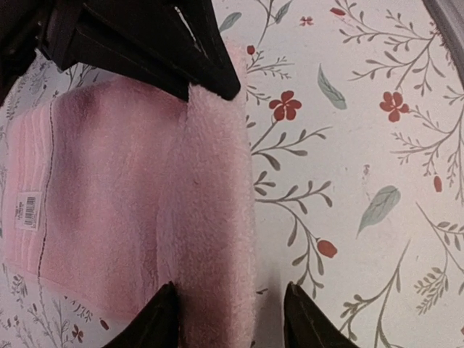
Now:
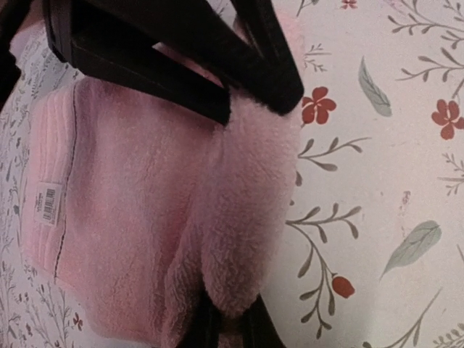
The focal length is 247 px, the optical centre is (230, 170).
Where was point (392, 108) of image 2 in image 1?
[347, 102]
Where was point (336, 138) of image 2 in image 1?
[304, 129]
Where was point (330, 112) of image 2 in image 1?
[297, 110]
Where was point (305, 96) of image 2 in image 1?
[275, 98]
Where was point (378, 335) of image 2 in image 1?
[365, 286]
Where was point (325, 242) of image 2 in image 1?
[305, 213]
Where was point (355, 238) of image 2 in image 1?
[330, 206]
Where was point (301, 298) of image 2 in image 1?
[293, 264]
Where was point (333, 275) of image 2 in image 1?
[317, 239]
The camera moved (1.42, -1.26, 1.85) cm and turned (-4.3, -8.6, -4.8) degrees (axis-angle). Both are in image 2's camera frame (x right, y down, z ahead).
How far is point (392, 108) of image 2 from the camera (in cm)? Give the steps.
In image 1: (347, 102)
Lens distortion: too large to triangulate
Depth ≈ 8.9 cm
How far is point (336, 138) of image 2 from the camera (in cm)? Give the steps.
In image 1: (304, 129)
Lens distortion: too large to triangulate
Depth ≈ 9.7 cm
